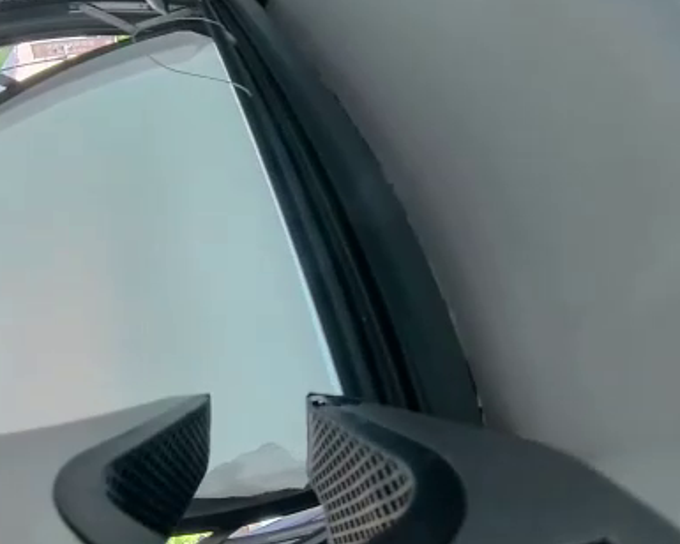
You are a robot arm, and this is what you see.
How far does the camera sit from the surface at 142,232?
27.6 cm

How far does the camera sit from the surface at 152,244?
27.7 cm

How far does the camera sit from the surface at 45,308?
20.2 cm

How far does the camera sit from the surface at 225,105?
37.6 cm

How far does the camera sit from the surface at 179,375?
24.6 cm

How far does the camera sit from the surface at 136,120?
31.9 cm

